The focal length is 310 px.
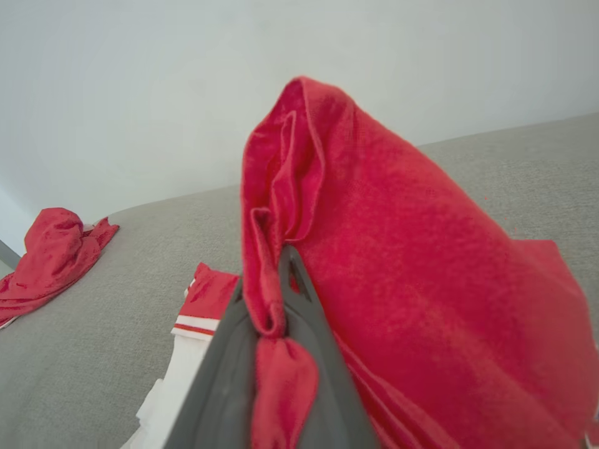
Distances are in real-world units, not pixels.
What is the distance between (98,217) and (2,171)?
347 mm

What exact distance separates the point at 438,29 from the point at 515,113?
0.550 ft

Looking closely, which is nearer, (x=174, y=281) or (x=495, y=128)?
(x=174, y=281)

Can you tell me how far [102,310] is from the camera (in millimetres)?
314

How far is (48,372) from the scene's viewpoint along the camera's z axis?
27.4 cm

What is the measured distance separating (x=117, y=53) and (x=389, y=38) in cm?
48.9

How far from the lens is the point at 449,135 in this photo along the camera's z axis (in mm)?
513

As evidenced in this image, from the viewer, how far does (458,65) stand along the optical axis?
0.456 m

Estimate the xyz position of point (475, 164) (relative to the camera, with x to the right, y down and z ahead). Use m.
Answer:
(0.164, -0.055, 0.295)

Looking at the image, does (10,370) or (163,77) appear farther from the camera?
(163,77)

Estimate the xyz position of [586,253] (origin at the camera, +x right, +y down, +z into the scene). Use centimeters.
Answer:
(17.3, 1.7, 18.3)

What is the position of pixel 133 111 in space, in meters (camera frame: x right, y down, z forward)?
(-0.349, -0.238, 0.642)

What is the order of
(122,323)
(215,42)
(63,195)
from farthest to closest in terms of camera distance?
(63,195) > (215,42) > (122,323)

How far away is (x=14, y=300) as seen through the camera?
14.86 inches

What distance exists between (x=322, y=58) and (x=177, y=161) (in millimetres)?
385

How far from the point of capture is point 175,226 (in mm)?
415

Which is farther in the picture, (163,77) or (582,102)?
(163,77)

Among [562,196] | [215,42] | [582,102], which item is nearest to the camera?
[562,196]

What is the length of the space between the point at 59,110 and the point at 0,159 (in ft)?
1.239

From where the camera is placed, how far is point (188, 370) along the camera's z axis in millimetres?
204

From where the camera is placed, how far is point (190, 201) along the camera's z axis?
48.5cm

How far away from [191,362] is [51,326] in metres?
0.250

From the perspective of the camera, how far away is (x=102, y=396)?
22.7cm
